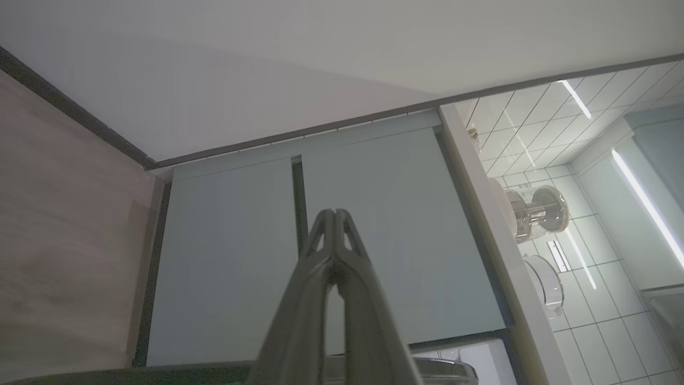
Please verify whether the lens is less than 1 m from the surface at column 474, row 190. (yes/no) yes
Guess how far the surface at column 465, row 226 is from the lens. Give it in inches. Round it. 23
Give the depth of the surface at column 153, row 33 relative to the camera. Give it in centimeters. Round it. 51
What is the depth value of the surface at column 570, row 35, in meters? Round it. 0.59
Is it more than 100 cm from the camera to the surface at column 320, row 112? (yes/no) no
